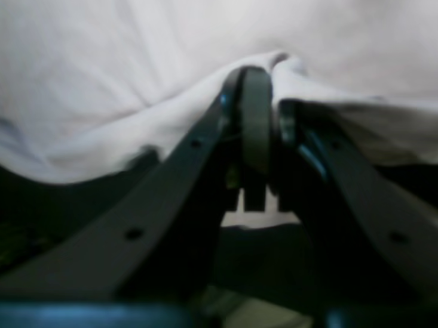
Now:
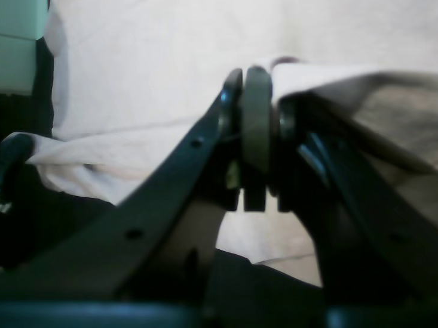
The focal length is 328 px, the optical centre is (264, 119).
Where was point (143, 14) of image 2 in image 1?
out of view
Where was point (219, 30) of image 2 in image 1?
out of view
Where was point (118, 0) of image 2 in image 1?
out of view
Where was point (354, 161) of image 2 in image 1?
on the gripper
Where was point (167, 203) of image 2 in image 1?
on the gripper
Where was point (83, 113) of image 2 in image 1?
out of view
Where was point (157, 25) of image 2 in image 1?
out of view
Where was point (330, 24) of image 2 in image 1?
out of view
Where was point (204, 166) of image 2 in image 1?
on the gripper
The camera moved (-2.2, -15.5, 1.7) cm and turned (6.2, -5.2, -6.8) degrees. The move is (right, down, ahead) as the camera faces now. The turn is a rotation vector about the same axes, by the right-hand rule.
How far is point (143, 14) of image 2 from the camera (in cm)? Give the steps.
Match in image 1: out of view, so can't triangulate
Depth: about 35.4 cm
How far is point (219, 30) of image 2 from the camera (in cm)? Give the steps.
Match in image 1: out of view, so can't triangulate
Depth: about 26.8 cm
